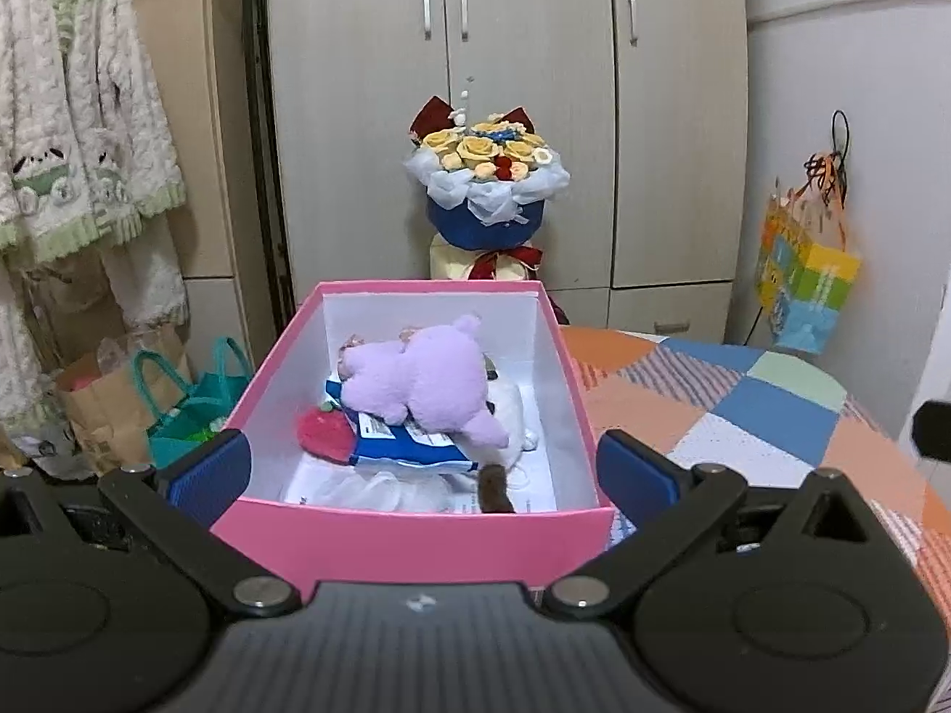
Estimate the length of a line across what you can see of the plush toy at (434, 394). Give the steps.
Real span ≈ 8.7 cm
Edges: (365, 412), (487, 381)
Span in the image = √((487 − 365)² + (412 − 381)²) = 126 px
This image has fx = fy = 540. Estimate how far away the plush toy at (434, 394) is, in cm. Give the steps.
Depth = focal length × real span ÷ span in the image = 540 × 8.7 ÷ 126 = 37.3 cm
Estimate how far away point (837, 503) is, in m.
0.072
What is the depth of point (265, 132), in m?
1.152
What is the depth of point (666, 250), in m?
1.147
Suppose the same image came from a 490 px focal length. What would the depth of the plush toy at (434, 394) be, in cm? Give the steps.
Depth = focal length × real span ÷ span in the image = 490 × 8.7 ÷ 126 = 33.8 cm
